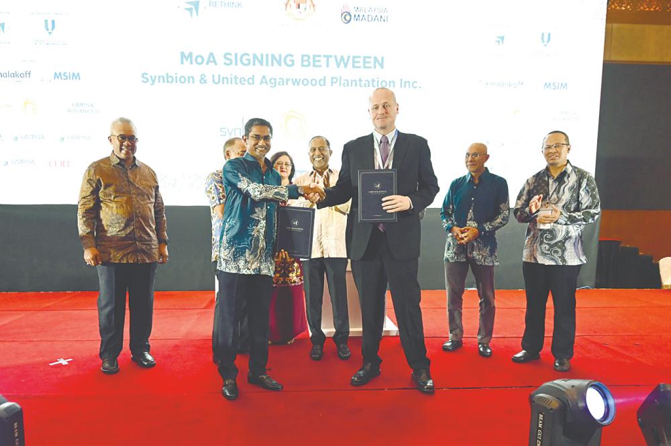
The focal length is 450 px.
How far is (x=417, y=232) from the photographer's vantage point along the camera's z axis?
2668mm

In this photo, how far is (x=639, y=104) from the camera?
21.4 feet

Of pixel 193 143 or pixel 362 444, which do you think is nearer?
pixel 362 444

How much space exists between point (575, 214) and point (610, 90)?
181 inches

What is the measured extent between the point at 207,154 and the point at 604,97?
5583 millimetres

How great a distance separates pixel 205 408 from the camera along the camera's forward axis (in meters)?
2.49

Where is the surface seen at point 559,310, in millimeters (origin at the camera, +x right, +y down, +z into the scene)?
(1531, 595, 3100)

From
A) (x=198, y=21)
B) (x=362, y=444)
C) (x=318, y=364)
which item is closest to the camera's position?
(x=362, y=444)

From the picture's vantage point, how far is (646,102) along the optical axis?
6527 mm

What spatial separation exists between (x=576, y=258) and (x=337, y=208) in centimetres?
169

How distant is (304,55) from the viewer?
5.41 m

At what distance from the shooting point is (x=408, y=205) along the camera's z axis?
8.35 feet

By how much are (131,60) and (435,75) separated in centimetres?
360

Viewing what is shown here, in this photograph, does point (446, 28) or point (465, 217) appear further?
point (446, 28)

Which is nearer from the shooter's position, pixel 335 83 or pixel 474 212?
pixel 474 212

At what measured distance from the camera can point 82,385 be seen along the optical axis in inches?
110

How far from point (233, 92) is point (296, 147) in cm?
98

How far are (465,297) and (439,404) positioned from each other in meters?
3.17

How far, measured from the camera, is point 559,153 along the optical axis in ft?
9.98

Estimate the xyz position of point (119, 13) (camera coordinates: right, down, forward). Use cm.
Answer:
(-250, -243, 527)

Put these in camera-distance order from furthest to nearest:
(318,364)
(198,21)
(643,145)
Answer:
(643,145)
(198,21)
(318,364)

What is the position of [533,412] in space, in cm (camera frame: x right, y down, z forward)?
(71, 68, 164)

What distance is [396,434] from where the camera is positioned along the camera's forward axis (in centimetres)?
222
